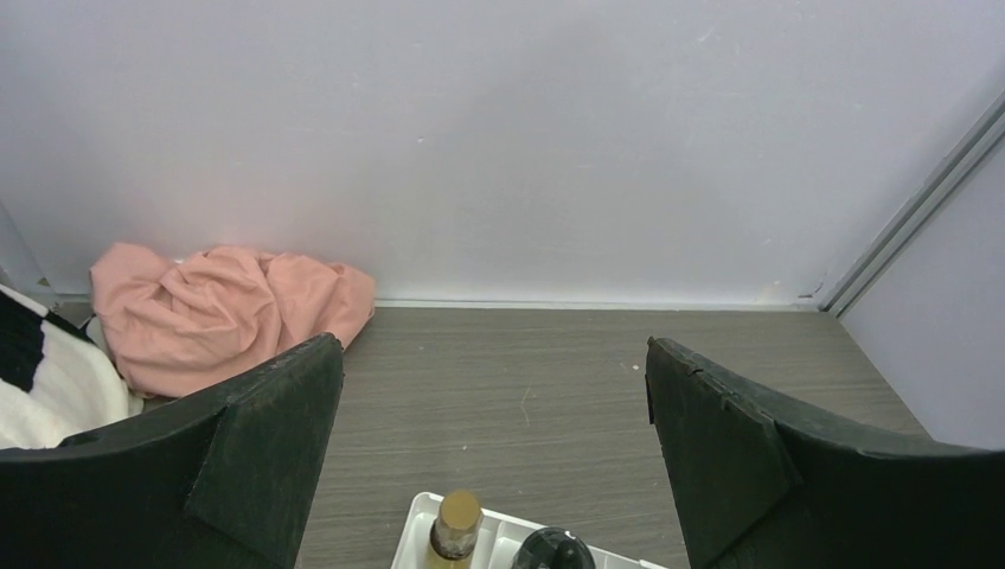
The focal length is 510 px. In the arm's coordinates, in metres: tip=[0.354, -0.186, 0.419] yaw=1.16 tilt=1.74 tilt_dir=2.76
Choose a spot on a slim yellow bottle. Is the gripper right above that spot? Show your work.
Slim yellow bottle: at (459, 520)
Going straight down, the gripper lands: below the picture
Gap right in the picture ≈ 0.019 m
Gap up in the picture ≈ 0.064 m
Picture right, in the arm's axes = (cos(yaw), sin(yaw)) = (cos(1.16), sin(1.16)) = (0.399, 0.917)
Picture up, in the arm's axes = (-sin(yaw), cos(yaw)) = (-0.917, 0.399)
Move = gap right × picture right + gap up × picture up = 0.019 × (0.399, 0.917) + 0.064 × (-0.917, 0.399) = (-0.051, 0.043) m
Goal = tip + move = (0.354, -0.186) + (-0.051, 0.043) = (0.303, -0.143) m
Length of the move = √((-0.051)² + 0.043²) = 0.067 m
Lined up (within 0.02 m)? 0.067 ≥ 0.02, so no
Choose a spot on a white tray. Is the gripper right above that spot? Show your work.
White tray: at (504, 532)
Going straight down, the gripper lands: below the picture
Gap right in the picture ≈ 0.076 m
Gap up in the picture ≈ 0.117 m
Picture right, in the arm's axes = (cos(yaw), sin(yaw)) = (cos(1.16), sin(1.16)) = (0.399, 0.917)
Picture up, in the arm's axes = (-sin(yaw), cos(yaw)) = (-0.917, 0.399)
Move = gap right × picture right + gap up × picture up = 0.076 × (0.399, 0.917) + 0.117 × (-0.917, 0.399) = (-0.077, 0.116) m
Goal = tip + move = (0.354, -0.186) + (-0.077, 0.116) = (0.277, -0.070) m
Length of the move = √((-0.077)² + 0.116²) = 0.139 m
Lined up (within 0.02 m)? 0.139 ≥ 0.02, so no
